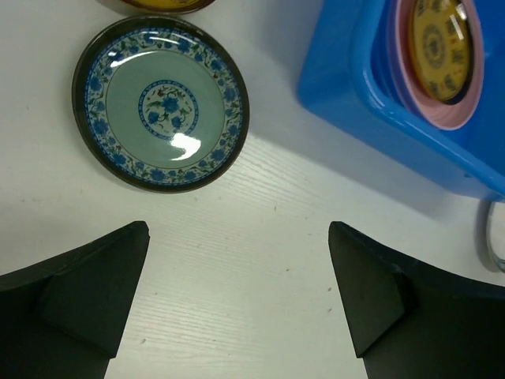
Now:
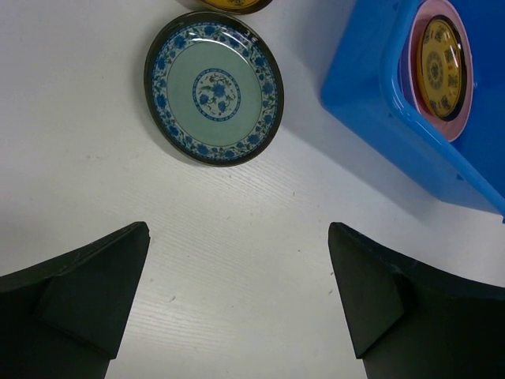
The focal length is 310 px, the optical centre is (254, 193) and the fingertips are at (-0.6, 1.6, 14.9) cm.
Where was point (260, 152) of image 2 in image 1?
[227, 169]
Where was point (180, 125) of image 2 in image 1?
[128, 150]
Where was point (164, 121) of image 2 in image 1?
[106, 150]
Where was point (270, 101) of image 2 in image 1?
[234, 109]
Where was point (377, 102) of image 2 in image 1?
[354, 99]
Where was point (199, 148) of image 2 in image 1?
[153, 174]
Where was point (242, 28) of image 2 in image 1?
[190, 30]
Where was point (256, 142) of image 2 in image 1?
[221, 158]
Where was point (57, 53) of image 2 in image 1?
out of view
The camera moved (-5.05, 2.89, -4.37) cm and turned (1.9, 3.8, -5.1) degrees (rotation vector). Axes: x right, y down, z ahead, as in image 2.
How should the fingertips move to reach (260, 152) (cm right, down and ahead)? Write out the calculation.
Match in image 1: (227, 169)
Lens distortion: small
Without the rotation = (227, 169) rotated by (-1.9, -3.8, 5.1) degrees = (208, 176)
Parallax in x = 208 − 260 = -52 px
Pixels from centre = 208 − 254 = -46 px
Depth = (focal length × move right − pixels from centre × move ahead) ÷ parallax = (310 × (-5.05) − (-46) × (-4.37)) ÷ (-52) = (-1565.5 − 201.02) ÷ (-52) = -1766.52 ÷ (-52) = 34.0 cm
Right of the camera = (x − centre x) × depth ÷ focal length = (260 − 254) × 34.0 ÷ 310 = 0.7 cm
Down from the camera = (y − centre y) × depth ÷ focal length = (152 − 193) × 34.0 ÷ 310 = -4.5 cm
Offset = (right, down, depth) − fingertips = (0.7, -4.5, 34.0) − (-0.6, 1.6, 14.9) = (1.3, -6.1, 19.1) cm
Between the fingers? no
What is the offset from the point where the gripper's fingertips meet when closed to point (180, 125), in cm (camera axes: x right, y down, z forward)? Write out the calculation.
Match in image 1: (128, 150)
Lens distortion: small
Without the rotation = (128, 150) rotated by (-1.9, -3.8, 5.1) degrees = (108, 147)
Parallax in x = 108 − 180 = -72 px
Pixels from centre = 108 − 254 = -146 px
Depth = (focal length × move right − pixels from centre × move ahead) ÷ parallax = (310 × (-5.05) − (-146) × (-4.37)) ÷ (-72) = (-1565.5 − 638.02) ÷ (-72) = -2203.52 ÷ (-72) = 30.6 cm
Right of the camera ≈ -7.3 cm
Down from the camera ≈ -6.9 cm
Offset = (right, down, depth) − fingertips = (-7.3, -6.9, 30.6) − (-0.6, 1.6, 14.9) = (-6.7, -8.5, 15.7) cm
Between the fingers? no
